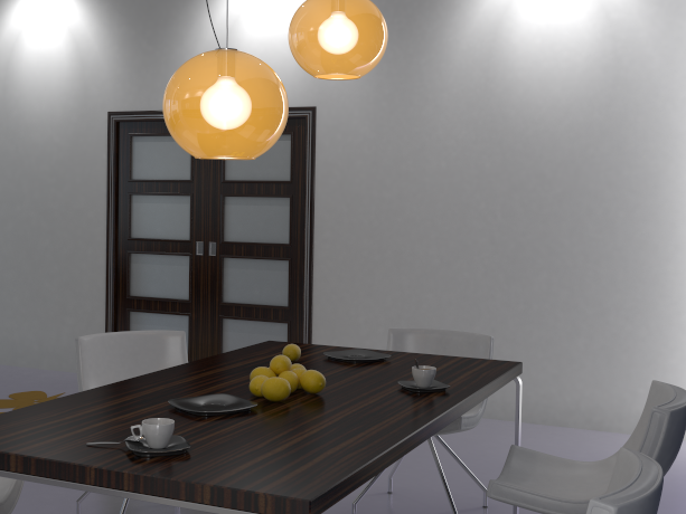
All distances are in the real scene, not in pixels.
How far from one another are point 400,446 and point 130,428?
28.7 inches

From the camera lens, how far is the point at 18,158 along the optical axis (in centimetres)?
793

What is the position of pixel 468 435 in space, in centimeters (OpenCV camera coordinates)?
(76, 108, 607)

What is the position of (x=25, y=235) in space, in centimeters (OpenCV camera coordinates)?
(-258, -18, 793)

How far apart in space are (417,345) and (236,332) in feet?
9.07

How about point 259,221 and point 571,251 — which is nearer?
point 571,251

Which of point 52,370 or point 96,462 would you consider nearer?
point 96,462

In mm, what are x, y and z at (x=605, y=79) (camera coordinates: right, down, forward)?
(1616, -1093, 6159)

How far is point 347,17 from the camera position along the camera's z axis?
3.38 meters

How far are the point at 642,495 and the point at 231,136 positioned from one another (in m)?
1.36

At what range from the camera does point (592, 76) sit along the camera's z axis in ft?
20.3

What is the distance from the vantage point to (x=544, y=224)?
6347 mm

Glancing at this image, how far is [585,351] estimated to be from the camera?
6.29 meters

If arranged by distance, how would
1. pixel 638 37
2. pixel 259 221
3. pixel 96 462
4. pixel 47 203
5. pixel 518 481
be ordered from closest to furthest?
pixel 96 462 → pixel 518 481 → pixel 638 37 → pixel 259 221 → pixel 47 203

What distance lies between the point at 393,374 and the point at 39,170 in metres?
5.10

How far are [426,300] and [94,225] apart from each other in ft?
9.01

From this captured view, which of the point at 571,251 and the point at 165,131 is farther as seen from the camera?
the point at 165,131

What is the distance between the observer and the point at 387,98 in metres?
6.71

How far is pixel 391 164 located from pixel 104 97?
241 centimetres

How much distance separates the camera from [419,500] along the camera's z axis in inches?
187

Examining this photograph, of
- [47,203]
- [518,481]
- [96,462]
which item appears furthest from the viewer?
[47,203]

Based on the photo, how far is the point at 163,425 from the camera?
243 centimetres

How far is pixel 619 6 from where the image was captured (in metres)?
6.11
